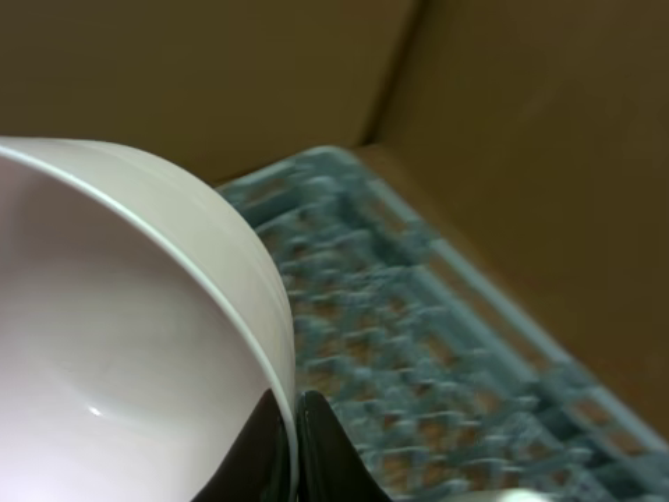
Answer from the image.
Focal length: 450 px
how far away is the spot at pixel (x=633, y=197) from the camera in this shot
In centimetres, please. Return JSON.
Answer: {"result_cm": 45.9}
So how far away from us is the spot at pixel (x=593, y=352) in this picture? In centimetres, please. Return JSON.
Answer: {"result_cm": 54.0}
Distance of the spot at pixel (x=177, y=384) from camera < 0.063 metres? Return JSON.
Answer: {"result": false}
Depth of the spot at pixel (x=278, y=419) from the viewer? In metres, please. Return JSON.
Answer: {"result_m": 0.078}
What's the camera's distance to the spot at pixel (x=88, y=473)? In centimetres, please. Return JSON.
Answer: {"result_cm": 12.1}
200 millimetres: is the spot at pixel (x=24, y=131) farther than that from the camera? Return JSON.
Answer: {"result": true}
